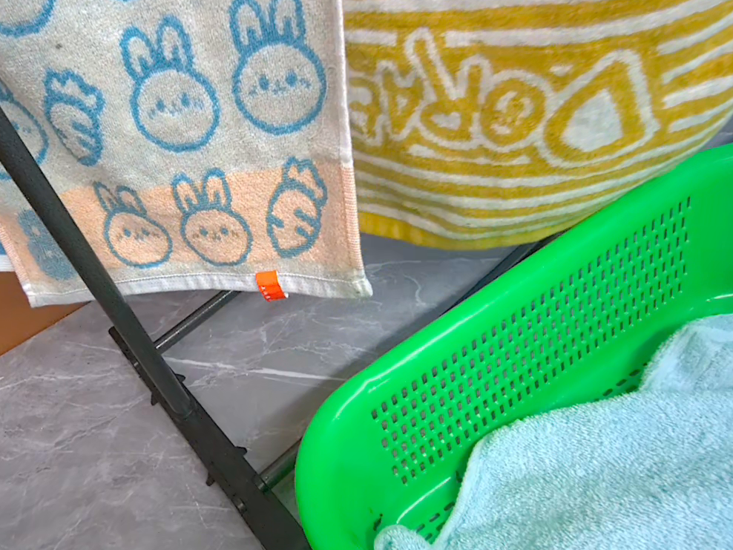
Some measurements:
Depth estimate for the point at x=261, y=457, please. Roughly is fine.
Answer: 38 centimeters
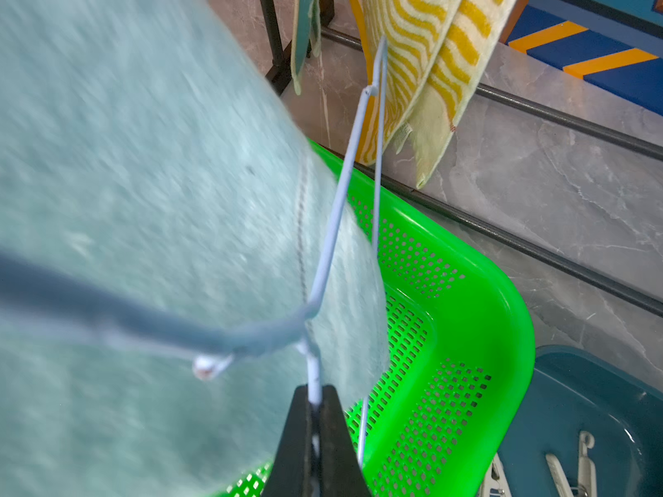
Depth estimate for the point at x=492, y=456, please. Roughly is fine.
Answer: 19 centimeters
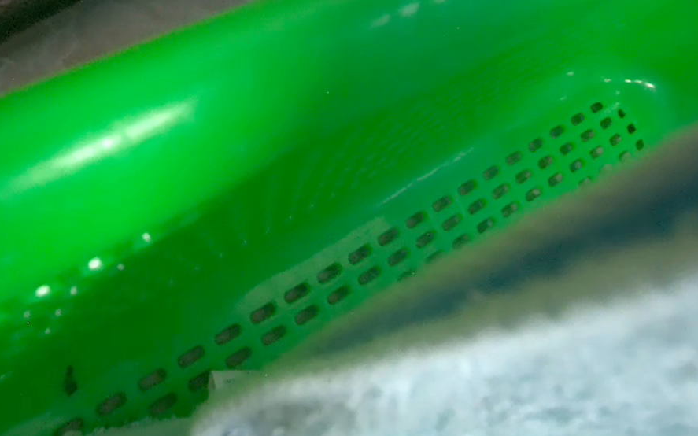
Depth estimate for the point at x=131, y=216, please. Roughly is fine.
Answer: 6 centimeters
